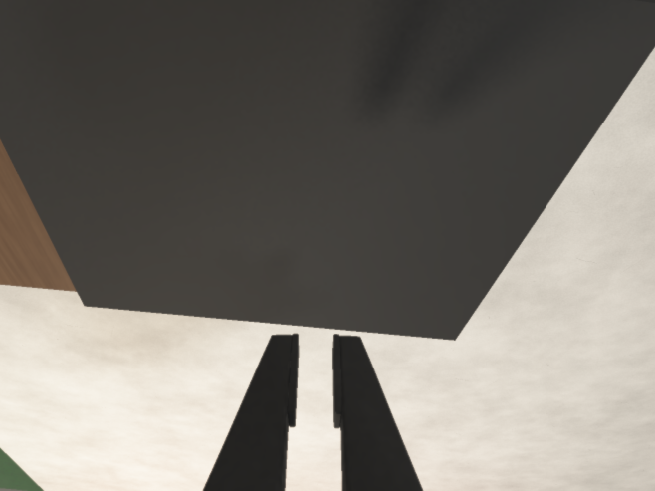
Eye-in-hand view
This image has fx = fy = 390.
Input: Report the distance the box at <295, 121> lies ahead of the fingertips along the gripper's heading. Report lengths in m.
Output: 0.064 m forward.
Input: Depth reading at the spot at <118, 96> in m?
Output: About 0.141 m.
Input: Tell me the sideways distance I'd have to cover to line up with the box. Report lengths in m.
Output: Something like 0.009 m left.
